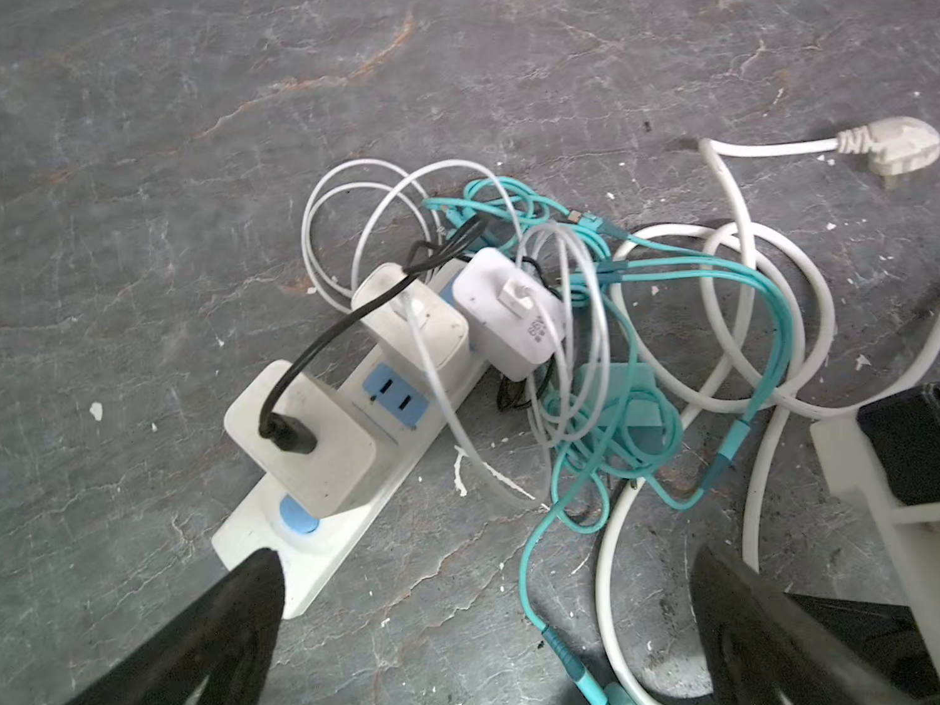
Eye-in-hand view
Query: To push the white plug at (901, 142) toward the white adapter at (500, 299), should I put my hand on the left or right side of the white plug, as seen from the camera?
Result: Right
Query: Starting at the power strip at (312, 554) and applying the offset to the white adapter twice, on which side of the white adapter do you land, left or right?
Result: Right
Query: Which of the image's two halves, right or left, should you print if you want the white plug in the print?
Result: Right
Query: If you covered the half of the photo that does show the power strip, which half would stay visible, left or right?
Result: Right
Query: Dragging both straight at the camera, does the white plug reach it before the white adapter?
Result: No
